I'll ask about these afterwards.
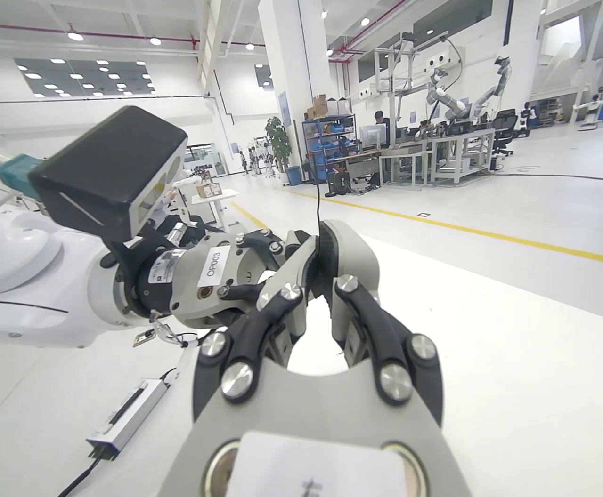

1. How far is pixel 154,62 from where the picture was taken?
5.8 m
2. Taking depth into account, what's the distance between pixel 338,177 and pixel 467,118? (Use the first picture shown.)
2.4 m
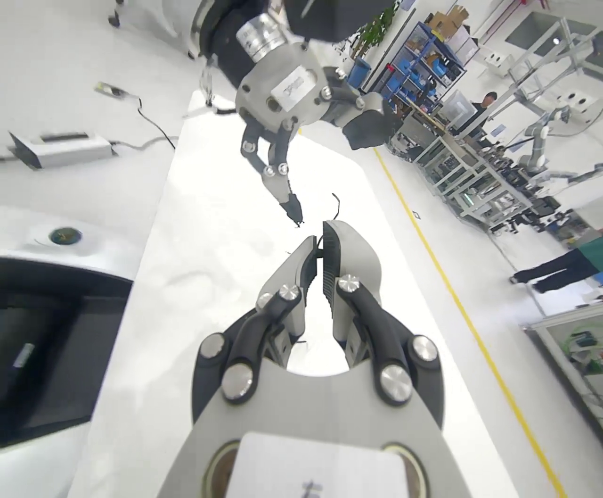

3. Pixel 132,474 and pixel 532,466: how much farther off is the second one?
1.1 m
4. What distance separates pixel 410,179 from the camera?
3.5 m
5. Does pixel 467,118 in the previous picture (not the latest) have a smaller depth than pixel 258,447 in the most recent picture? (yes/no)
No
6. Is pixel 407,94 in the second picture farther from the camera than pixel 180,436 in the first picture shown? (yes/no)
Yes
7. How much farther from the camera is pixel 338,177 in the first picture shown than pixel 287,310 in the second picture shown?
4.3 m
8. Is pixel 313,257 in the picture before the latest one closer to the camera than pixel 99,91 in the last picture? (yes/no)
Yes
